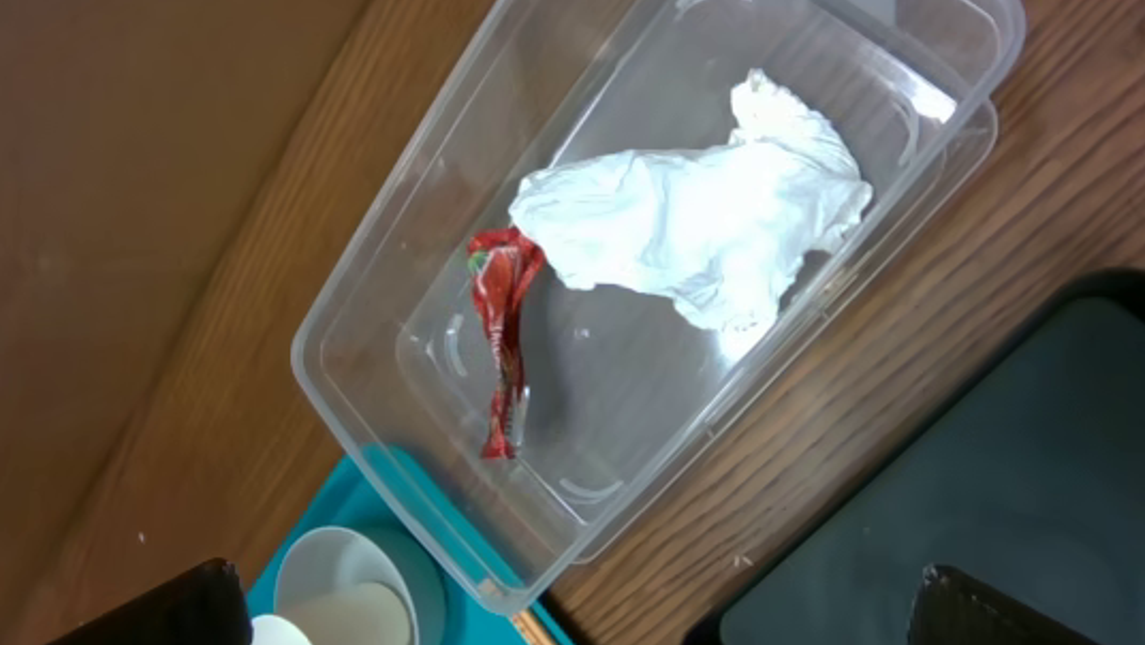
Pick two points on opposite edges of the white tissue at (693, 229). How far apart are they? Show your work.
Real size ≈ 15.9 cm
Endpoints: (568, 288), (851, 156)
Apparent size = √((851 - 568)² + (288 - 156)²) = 312 px
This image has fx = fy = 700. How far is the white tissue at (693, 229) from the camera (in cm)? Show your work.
Distance = focal length · real size / apparent size = 700 · 15.9 / 312 = 35.7 cm
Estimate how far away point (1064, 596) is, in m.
0.304
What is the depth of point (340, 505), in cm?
49.2
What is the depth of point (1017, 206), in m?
0.308
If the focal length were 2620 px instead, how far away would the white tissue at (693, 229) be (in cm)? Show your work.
Distance = focal length · real size / apparent size = 2620 · 15.9 / 312 = 133.5 cm
